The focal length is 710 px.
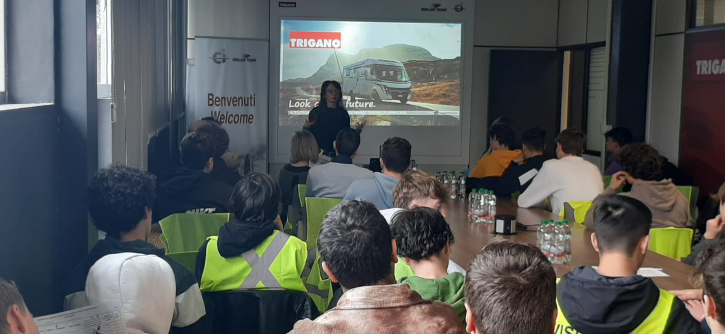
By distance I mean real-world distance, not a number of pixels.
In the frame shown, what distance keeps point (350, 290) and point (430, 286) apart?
2.25ft

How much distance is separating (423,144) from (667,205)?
207 inches

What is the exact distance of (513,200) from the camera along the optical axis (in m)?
5.37

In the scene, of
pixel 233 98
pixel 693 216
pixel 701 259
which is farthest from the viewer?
pixel 233 98

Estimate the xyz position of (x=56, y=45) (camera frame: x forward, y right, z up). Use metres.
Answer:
(2.94, -1.26, 0.50)

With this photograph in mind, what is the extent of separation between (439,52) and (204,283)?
22.9 feet

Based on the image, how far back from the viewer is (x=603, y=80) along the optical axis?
8.96 meters

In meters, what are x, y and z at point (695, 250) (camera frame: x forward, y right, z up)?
(3.64, 1.70, -0.43)

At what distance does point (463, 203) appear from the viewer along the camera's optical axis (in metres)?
5.19

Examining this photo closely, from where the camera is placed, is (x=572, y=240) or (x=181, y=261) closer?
(x=181, y=261)

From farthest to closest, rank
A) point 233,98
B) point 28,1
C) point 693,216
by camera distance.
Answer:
point 233,98
point 693,216
point 28,1

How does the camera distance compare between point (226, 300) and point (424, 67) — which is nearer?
point (226, 300)

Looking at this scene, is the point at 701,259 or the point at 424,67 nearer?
the point at 701,259

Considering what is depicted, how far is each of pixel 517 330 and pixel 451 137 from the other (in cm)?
817

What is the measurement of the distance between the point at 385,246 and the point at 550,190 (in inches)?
126

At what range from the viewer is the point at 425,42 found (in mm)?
9359

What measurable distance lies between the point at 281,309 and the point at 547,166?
109 inches

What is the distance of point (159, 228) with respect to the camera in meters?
6.09

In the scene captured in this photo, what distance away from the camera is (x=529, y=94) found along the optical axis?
9.95 meters

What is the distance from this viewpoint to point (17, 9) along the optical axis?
2.81 meters

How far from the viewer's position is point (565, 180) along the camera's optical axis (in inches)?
197

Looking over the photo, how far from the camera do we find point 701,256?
2.29 meters

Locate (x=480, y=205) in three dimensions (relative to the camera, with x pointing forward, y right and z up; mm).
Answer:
(4418, 729, -242)
